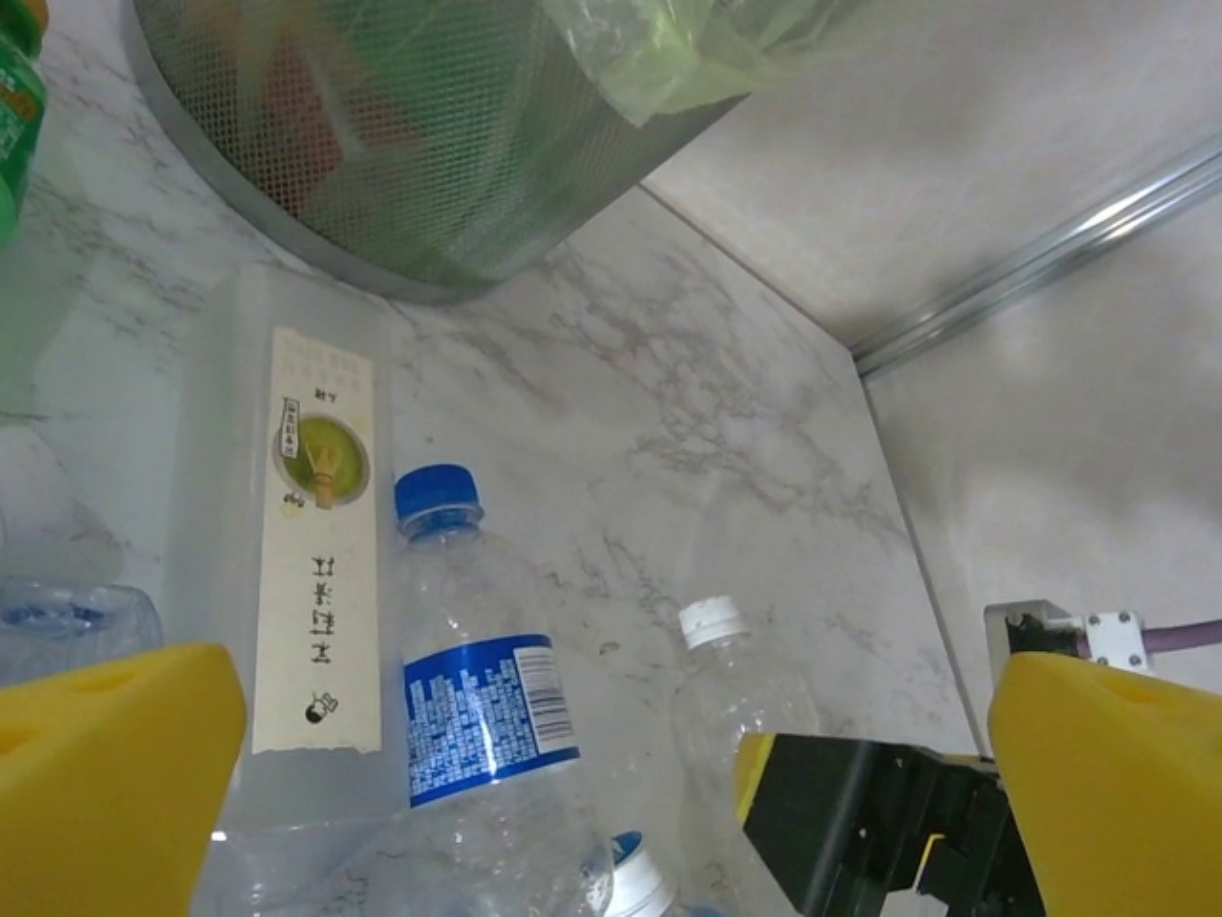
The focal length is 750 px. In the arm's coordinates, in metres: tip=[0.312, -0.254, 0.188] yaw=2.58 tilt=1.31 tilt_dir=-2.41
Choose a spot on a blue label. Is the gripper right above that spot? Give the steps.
Blue label: pixel (489, 717)
Going straight down, the gripper lands at: (221, 831)
Gap right in the picture: about 0.066 m
Gap up in the picture: about 0.043 m
Picture right, in the arm's axes = (cos(yaw), sin(yaw)) = (cos(2.58), sin(2.58)) = (-0.846, 0.533)
Picture up, in the arm's axes = (-sin(yaw), cos(yaw)) = (-0.533, -0.846)
Move = gap right * picture right + gap up * picture up = 0.066 * (-0.846, 0.533) + 0.043 * (-0.533, -0.846) = (-0.079, -0.001) m
New position = tip + move = (0.312, -0.254) + (-0.079, -0.001) = (0.233, -0.255) m
Length of the move = sqrt((-0.079)^2 + (-0.001)^2) = 0.079 m
Lined up (within 0.02 m)? 0.079 >= 0.02, so no
